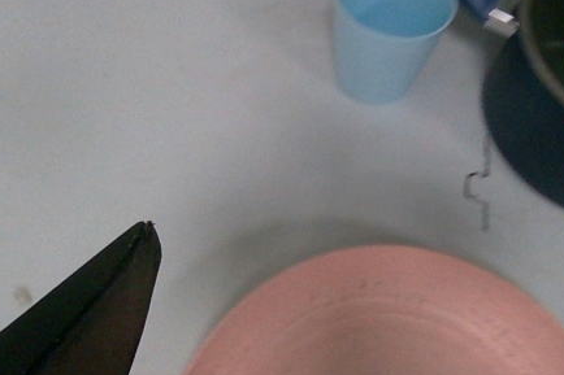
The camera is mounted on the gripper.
<question>Would you say the pink plate at (404,343) is left or right of the gripper?</question>
<answer>right</answer>
<question>Suppose you drive the end effector forward by 60 mm. Would you still come up short of the pink plate at (404,343)?</question>
<answer>yes</answer>
<question>I want to point straight at the pink plate at (404,343). In my camera view, up or down?</question>
<answer>down</answer>
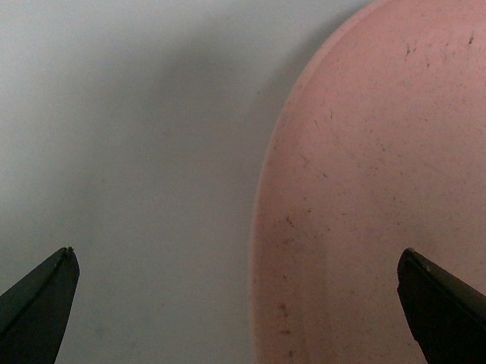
<question>Would you say the pink plate at (391,203) is left or right of the gripper?</question>
<answer>right</answer>
<question>Suppose you drive the end effector forward by 71 mm. Would you still come up short of the pink plate at (391,203)?</question>
<answer>no</answer>
